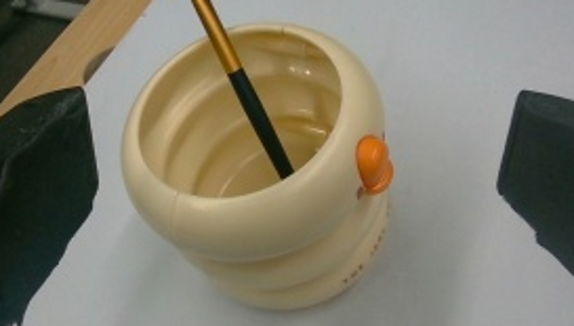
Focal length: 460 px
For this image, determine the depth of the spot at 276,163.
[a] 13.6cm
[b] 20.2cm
[b]
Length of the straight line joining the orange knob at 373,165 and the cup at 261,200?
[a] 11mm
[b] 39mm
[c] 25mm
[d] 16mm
[b]
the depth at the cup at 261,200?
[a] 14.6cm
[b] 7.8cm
[a]
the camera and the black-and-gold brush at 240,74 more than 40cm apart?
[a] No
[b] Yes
[a]
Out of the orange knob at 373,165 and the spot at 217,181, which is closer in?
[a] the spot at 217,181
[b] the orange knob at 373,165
[b]
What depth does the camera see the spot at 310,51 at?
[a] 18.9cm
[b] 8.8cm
[a]
